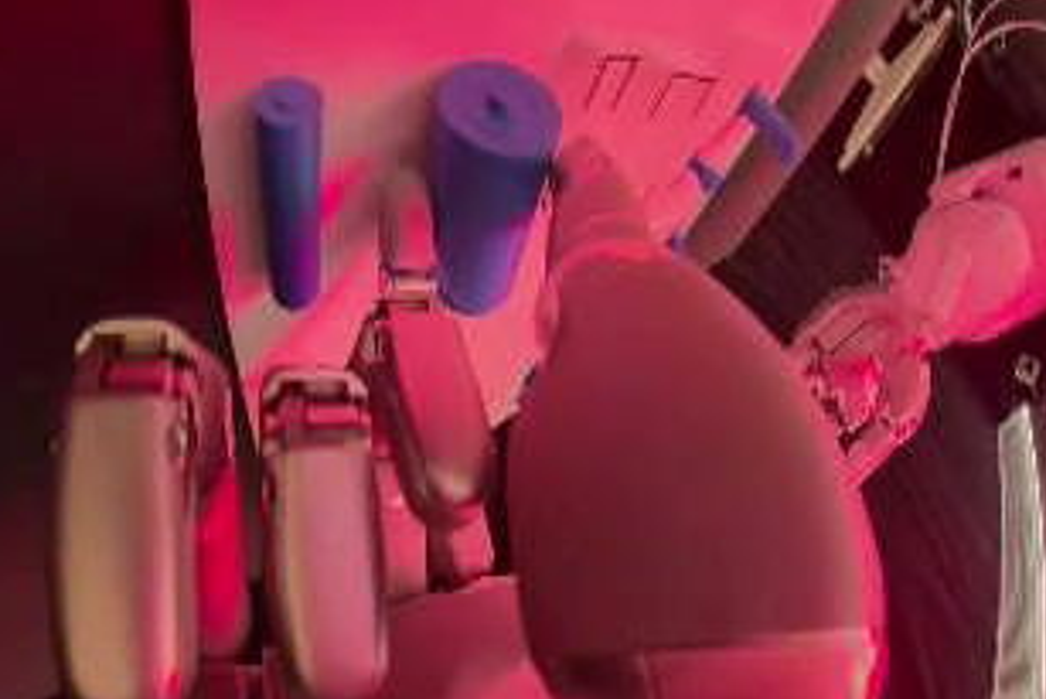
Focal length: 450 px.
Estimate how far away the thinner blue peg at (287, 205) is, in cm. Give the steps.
Actual span ≈ 5.0 cm
Edge pixels: (287, 80), (287, 308)
Span in the image = 308 − 80 = 228 px
Depth = focal length × actual span ÷ span in the image = 450 × 5.0 ÷ 228 = 9.9 cm
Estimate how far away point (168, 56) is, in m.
0.068
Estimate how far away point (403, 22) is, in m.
0.094
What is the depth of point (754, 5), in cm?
18.5
